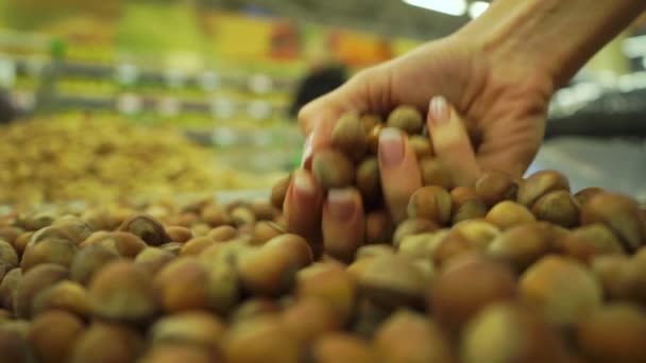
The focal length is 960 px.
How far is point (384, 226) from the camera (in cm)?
30.7
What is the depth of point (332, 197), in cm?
29.9
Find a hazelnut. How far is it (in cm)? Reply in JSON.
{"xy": [560, 290], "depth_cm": 21.9}
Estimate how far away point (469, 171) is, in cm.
32.5
